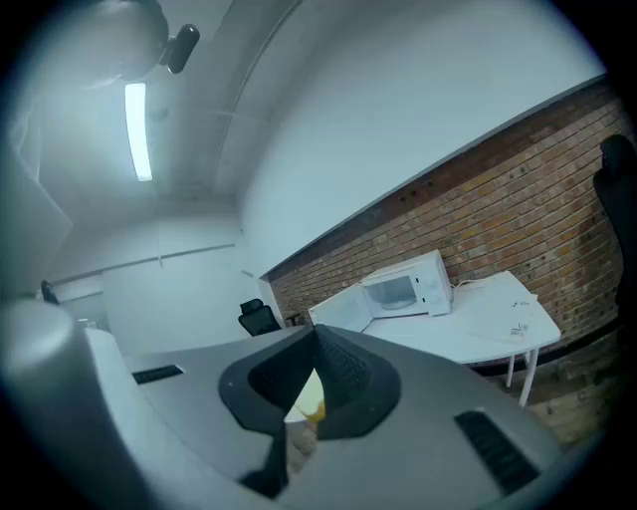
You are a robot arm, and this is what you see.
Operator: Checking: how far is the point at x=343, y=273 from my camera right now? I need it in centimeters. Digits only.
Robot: 132.8
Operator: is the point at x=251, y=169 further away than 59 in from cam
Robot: Yes
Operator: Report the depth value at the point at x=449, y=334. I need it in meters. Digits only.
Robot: 0.394
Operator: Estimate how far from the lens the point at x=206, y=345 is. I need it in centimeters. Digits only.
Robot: 168.3
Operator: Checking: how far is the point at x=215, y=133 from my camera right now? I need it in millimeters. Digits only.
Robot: 1392
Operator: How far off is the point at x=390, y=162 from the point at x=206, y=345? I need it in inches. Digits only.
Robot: 114.6
